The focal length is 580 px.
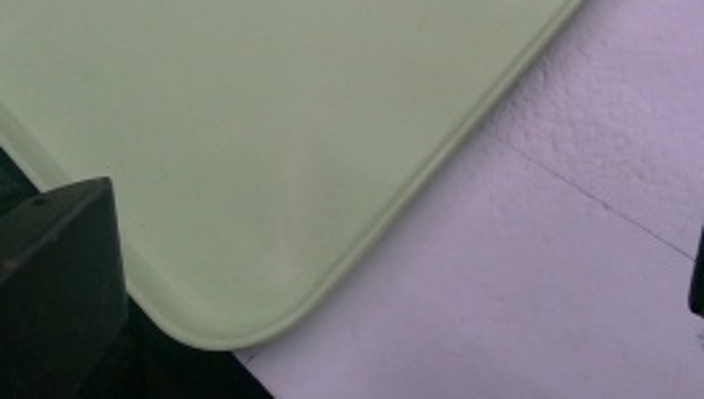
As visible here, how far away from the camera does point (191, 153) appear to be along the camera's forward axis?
21.3 centimetres

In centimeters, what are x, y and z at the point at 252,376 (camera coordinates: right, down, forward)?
(-3.0, 5.3, 17.8)

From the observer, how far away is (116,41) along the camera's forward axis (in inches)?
9.63

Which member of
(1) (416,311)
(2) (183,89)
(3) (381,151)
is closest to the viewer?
(1) (416,311)

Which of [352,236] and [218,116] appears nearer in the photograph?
[352,236]

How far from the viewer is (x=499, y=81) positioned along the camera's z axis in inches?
7.90

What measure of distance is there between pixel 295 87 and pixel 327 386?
107mm

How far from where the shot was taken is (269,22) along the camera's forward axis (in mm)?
232

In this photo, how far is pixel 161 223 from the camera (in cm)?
20.3

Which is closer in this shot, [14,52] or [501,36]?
[501,36]

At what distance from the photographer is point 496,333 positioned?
17.0 cm

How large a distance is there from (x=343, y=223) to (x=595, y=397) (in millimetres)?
88

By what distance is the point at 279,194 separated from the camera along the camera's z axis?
7.83 inches

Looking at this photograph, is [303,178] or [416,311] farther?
[303,178]

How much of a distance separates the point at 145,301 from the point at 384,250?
0.077m

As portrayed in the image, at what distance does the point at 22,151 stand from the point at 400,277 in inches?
6.06

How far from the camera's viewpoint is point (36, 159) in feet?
0.729

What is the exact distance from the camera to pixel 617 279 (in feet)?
0.558

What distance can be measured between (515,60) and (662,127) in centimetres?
5.3

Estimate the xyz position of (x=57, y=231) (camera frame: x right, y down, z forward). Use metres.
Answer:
(-0.037, 0.004, 0.074)

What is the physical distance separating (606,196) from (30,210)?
0.159m

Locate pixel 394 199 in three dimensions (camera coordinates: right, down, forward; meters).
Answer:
(0.014, 0.000, 0.188)

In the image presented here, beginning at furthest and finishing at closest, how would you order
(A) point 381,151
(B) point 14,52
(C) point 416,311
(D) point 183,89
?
(B) point 14,52 > (D) point 183,89 > (A) point 381,151 > (C) point 416,311
